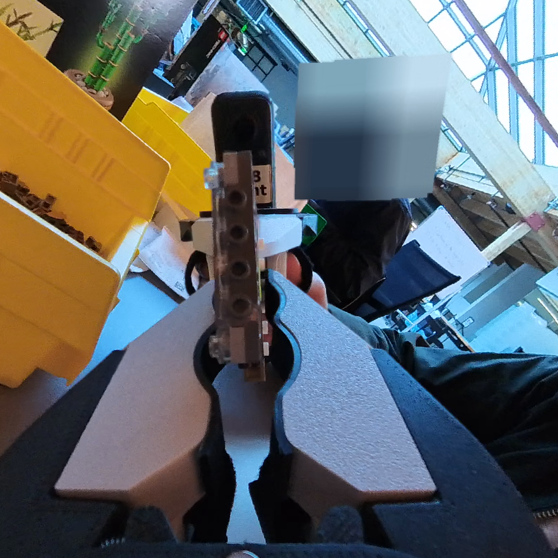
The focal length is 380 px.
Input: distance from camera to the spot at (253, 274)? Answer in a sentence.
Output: The estimated depth of the spot at (253, 274) from the camera is 8.8 cm.
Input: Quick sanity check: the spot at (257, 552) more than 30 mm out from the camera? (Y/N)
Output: Y
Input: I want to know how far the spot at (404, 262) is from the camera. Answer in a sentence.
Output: The depth of the spot at (404, 262) is 152.9 cm.
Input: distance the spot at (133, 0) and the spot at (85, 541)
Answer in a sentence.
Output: The direct distance between the spot at (133, 0) and the spot at (85, 541) works out to 47.0 cm.
